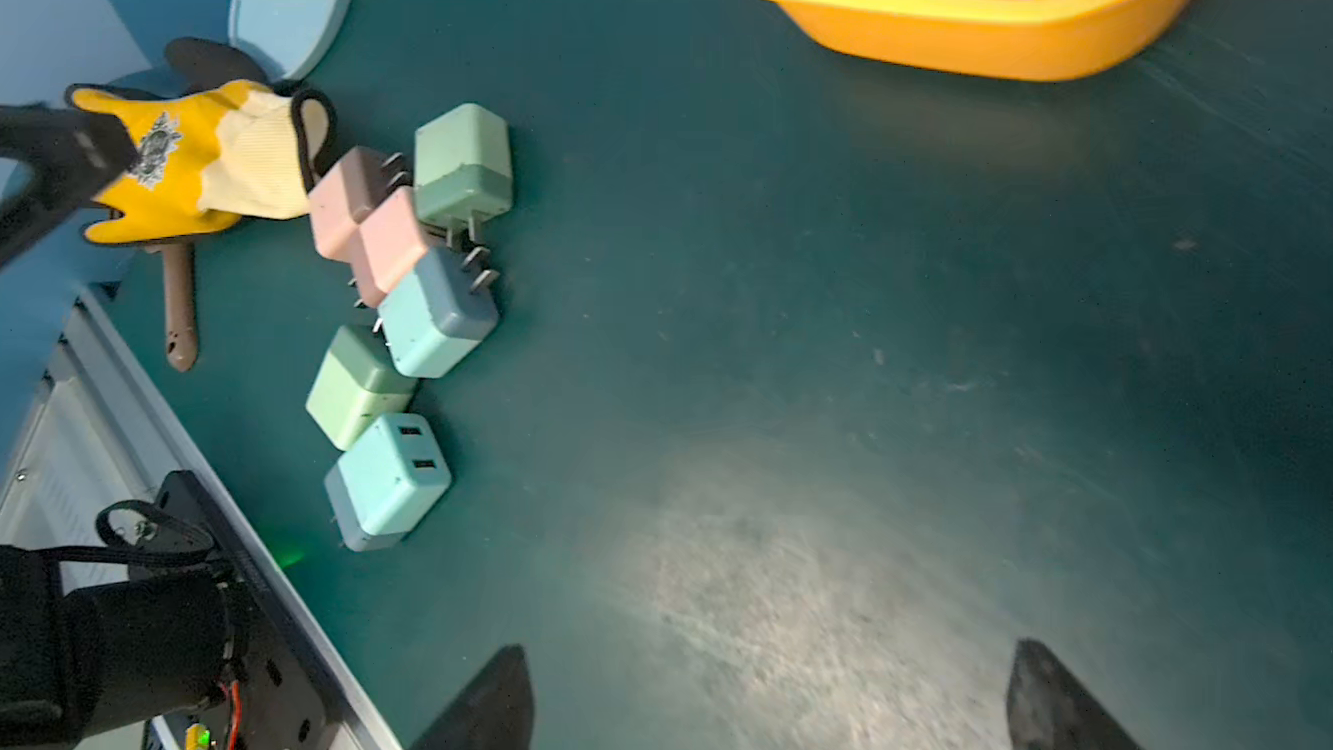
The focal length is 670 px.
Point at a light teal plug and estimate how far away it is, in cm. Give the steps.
Pixel: (464, 165)
Edges: (414, 170), (511, 167)
Size in the image = √((511 − 414)² + (170 − 167)²) = 97 px
Actual size ≈ 4.7 cm
Depth = focal length × actual size / size in the image = 670 × 4.7 / 97 = 32.5 cm
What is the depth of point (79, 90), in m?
0.43
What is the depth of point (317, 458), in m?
0.36
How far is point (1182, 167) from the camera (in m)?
0.21
